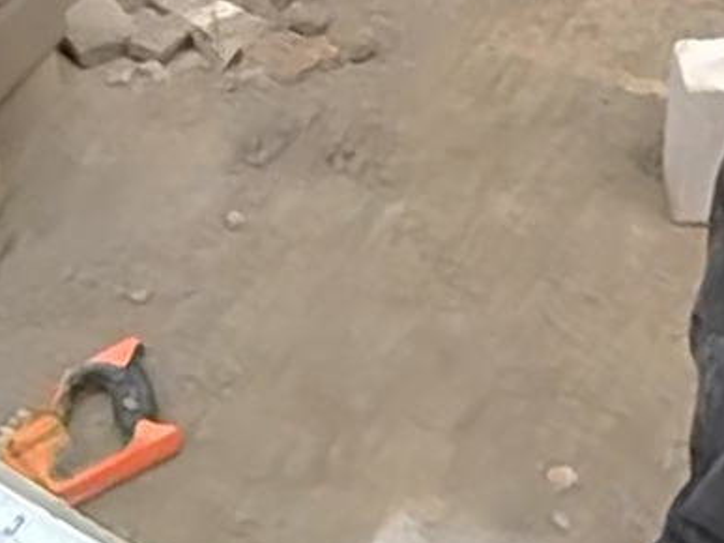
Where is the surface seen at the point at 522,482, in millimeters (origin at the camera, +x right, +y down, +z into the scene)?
(118, 155, 1035)

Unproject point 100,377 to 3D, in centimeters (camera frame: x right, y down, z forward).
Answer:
(-21.3, 8.6, 110.7)

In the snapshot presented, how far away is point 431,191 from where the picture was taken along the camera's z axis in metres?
1.35

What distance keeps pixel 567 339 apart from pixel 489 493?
19.3 centimetres

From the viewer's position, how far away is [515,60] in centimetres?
157.6

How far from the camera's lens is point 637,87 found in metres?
1.49

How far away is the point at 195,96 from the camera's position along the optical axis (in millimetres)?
1523

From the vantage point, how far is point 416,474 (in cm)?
103.4

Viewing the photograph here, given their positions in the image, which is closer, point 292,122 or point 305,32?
point 292,122

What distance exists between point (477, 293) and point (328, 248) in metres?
0.15

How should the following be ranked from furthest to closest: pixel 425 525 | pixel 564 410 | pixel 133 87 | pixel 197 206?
pixel 133 87
pixel 197 206
pixel 564 410
pixel 425 525

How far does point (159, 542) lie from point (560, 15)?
0.93m

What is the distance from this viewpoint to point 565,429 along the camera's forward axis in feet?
3.55

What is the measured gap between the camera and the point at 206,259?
49.56 inches

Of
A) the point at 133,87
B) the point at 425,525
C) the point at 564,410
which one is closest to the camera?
the point at 425,525

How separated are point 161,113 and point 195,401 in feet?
1.52

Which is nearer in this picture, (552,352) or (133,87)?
(552,352)

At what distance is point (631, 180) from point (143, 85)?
571mm

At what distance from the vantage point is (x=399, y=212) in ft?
4.33

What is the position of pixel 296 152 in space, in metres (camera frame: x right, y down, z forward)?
(-0.067, -0.122, 1.397)

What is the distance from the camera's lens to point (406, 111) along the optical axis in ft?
4.87

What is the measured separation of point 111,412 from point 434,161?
47.4 cm

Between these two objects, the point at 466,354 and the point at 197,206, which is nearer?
the point at 466,354
